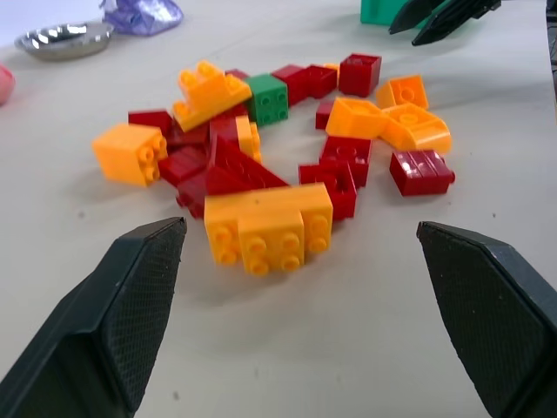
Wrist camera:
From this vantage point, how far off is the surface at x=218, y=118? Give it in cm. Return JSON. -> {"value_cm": 25.6}
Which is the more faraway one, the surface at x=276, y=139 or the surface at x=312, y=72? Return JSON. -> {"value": "surface at x=312, y=72"}
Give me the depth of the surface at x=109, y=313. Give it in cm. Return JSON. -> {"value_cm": 5.9}
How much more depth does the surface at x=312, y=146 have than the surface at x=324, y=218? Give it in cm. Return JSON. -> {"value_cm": 10.4}
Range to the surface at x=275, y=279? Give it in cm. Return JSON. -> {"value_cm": 17.9}
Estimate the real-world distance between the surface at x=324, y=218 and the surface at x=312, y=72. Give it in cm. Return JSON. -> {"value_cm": 20.7}
